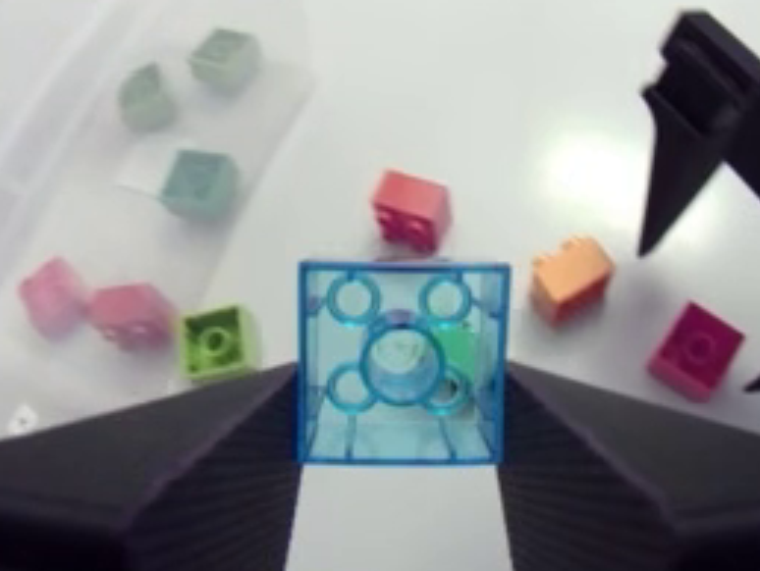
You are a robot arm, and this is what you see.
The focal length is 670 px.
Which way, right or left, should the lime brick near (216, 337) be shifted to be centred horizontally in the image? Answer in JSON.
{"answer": "right"}
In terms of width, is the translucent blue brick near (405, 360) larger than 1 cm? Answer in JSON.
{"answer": true}
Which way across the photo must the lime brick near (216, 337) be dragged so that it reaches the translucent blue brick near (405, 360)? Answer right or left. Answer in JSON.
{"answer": "right"}
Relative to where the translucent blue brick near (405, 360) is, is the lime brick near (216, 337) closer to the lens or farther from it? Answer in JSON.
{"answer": "farther"}
